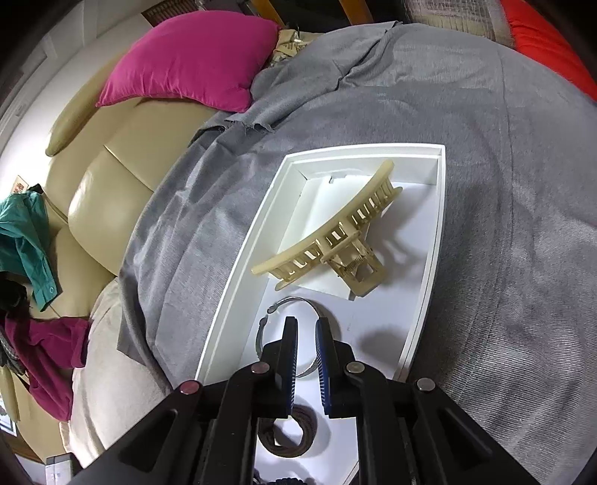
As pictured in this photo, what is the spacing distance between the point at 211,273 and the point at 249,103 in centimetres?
33.4

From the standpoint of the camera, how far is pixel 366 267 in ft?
0.486

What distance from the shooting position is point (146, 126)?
350 millimetres

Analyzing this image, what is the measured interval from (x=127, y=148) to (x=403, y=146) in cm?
52.7

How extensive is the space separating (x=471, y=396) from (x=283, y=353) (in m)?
0.118

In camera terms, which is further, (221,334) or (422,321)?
(221,334)

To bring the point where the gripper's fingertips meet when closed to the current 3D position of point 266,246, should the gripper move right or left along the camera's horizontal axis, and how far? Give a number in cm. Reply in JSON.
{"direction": "left", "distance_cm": 3.1}

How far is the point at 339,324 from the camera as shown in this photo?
5.87 inches

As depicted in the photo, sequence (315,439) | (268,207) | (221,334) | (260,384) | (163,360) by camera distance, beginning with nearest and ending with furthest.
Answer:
(260,384), (315,439), (221,334), (268,207), (163,360)

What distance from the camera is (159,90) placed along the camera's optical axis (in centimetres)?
29.3

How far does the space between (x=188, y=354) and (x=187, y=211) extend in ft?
0.713

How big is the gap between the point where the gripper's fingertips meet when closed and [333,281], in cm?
4.5

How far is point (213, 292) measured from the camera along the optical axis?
23.0 cm

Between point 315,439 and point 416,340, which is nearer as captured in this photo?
point 416,340

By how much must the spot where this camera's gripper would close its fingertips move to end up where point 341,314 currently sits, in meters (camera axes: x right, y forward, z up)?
(0.026, 0.022, 0.002)

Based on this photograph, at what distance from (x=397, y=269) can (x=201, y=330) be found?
0.198 metres

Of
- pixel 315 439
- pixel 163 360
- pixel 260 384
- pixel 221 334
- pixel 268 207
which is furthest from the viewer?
pixel 163 360

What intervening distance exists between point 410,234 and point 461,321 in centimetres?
6.8

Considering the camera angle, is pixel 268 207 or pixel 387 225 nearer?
pixel 387 225

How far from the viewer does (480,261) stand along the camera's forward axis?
4.80 inches

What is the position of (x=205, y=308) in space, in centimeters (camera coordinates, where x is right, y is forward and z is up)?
(-10.3, 22.8, -4.9)

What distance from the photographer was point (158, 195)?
375 mm

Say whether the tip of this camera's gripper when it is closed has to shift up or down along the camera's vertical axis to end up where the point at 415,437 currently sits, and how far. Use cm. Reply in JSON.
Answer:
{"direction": "down", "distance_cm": 2.1}

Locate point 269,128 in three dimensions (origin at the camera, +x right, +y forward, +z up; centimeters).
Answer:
(-5.6, 34.0, 22.8)

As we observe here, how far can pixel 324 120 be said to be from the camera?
284mm

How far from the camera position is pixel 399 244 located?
148mm

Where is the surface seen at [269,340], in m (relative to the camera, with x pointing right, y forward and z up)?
(-0.026, 0.174, -0.061)
